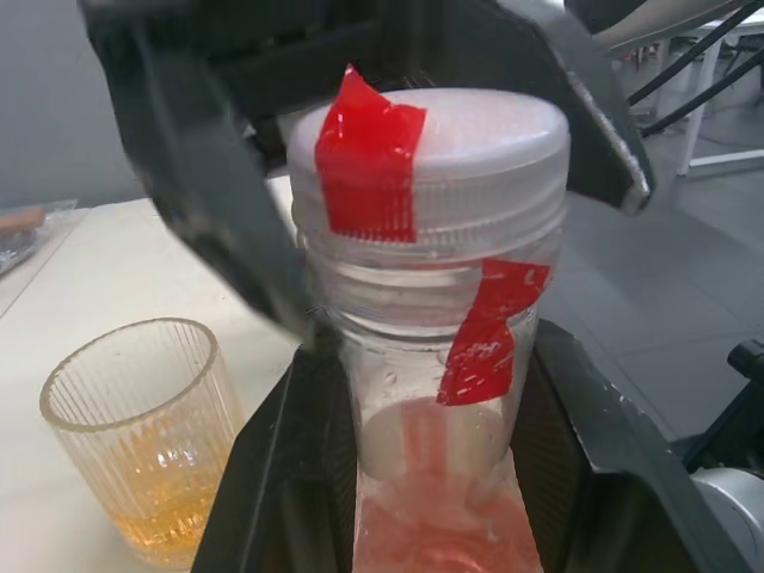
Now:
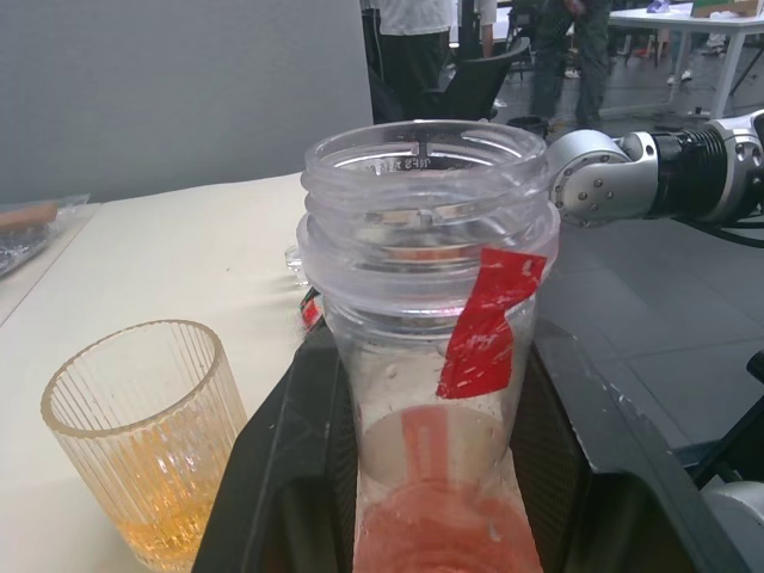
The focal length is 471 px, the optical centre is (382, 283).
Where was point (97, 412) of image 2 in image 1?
[95, 407]
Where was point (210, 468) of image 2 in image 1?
[208, 463]
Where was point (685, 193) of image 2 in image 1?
moved
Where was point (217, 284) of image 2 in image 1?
[209, 286]
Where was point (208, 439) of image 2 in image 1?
[205, 434]
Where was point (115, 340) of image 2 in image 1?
[111, 339]
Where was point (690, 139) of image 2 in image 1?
moved
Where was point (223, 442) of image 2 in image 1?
[221, 437]
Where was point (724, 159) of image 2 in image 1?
moved
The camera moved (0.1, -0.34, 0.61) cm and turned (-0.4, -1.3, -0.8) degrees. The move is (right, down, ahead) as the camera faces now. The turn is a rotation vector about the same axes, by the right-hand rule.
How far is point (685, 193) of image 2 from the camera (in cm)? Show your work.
Match in image 1: it moved, so can't triangulate
Depth by eye ≈ 30.0 cm
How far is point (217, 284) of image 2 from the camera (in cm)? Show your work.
Match in image 1: (209, 286)
Lens distortion: small
Corrected for the turn = (209, 286) rotated by (0.4, 1.3, 0.8) degrees = (221, 280)
Parallax in x = 221 − 217 = 4 px, too small to triangulate
Depth by eye ≈ 40.8 cm
